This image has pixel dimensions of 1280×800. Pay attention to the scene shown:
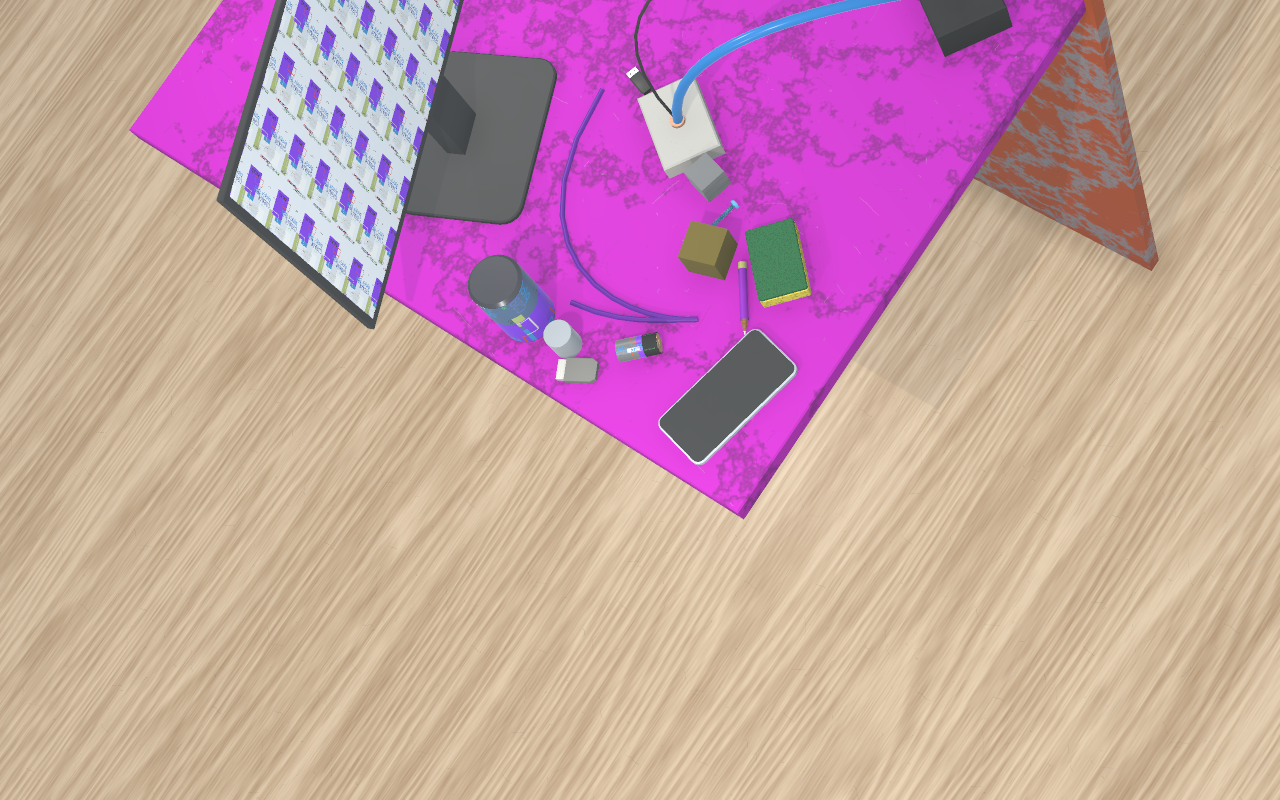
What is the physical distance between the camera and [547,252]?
2625 mm

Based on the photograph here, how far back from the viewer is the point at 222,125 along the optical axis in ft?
9.264

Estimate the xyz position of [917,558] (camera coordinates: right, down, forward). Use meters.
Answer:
(0.410, 0.234, 3.250)

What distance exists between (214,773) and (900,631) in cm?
111.5

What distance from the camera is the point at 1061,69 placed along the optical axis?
276.5cm

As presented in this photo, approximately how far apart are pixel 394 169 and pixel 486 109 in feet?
0.792

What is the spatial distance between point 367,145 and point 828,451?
1144 mm

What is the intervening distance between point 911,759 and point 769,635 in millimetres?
284

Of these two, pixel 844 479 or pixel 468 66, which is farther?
pixel 844 479

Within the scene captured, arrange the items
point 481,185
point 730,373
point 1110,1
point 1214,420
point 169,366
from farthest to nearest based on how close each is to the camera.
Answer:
point 169,366 > point 1110,1 > point 1214,420 > point 481,185 > point 730,373

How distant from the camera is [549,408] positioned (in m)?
3.505

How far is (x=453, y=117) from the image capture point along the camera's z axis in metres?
2.646

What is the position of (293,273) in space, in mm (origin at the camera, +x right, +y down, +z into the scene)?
(-588, -215, 3727)

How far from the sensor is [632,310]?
8.409 ft

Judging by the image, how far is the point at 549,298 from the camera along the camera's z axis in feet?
8.495

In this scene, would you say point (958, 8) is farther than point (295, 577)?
No

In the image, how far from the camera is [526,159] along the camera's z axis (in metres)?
2.662
